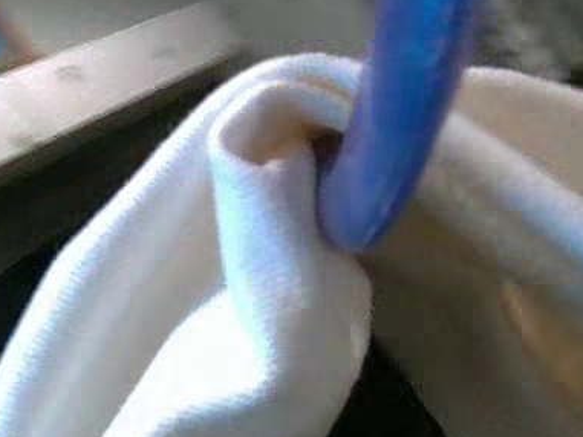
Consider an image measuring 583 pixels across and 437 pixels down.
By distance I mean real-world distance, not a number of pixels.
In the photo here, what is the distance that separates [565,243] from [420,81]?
0.077 feet

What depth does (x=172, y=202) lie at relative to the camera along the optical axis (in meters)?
0.065

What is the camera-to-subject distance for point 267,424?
0.186 ft

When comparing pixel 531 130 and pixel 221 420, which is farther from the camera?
pixel 531 130

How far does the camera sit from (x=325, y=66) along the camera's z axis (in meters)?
0.064

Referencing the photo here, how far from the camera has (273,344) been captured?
0.057 meters

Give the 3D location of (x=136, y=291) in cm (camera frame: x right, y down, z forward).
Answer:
(-1.7, 0.8, 6.7)

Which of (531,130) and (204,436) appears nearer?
(204,436)

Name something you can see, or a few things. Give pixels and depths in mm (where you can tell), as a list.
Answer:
- white shirt (198,352): 63 mm
- hanger (412,61)

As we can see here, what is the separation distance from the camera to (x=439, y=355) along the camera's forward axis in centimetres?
8.2

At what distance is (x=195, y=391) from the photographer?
2.31 inches

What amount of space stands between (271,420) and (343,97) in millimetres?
32

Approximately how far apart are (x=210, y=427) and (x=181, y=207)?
0.076 ft

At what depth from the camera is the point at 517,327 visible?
3.15 inches

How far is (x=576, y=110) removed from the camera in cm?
7.9

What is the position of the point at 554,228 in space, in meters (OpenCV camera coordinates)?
(0.027, 0.001, 0.066)
